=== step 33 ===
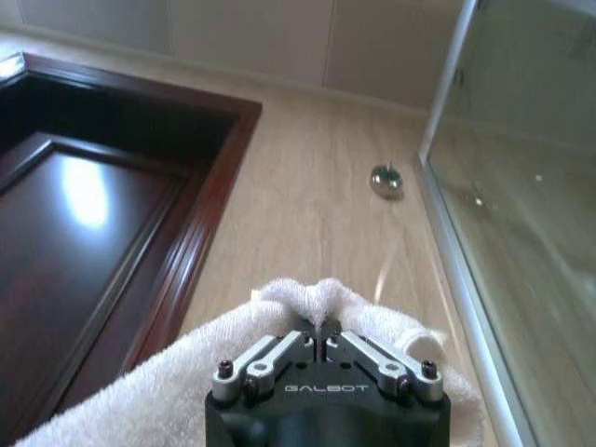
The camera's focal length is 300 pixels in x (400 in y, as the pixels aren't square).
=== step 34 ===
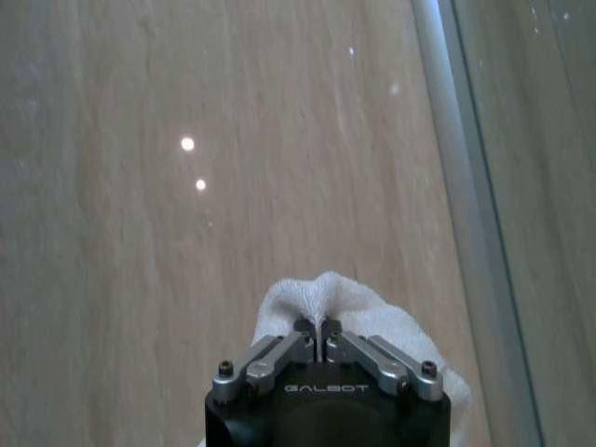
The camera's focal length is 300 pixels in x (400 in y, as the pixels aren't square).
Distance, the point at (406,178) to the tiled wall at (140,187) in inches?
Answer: 10.6 inches.
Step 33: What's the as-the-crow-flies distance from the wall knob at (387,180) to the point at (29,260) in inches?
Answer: 31.7 inches.
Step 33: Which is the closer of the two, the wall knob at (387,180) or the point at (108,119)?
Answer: The wall knob at (387,180).
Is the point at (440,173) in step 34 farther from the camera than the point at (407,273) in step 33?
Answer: No.
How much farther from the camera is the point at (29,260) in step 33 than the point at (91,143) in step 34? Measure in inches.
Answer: 13.1 inches.
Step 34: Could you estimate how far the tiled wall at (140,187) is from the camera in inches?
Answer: 11.1 inches.
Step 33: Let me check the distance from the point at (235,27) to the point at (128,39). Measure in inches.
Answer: 15.6 inches.
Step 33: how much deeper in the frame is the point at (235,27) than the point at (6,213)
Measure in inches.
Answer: 13.4 inches.
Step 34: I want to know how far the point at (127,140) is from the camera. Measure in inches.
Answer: 11.3 inches.
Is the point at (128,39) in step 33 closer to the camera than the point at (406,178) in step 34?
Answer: No.
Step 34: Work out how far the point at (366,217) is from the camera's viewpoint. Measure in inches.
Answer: 12.4 inches.
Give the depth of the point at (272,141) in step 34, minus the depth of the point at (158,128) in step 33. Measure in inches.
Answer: -23.4 inches.
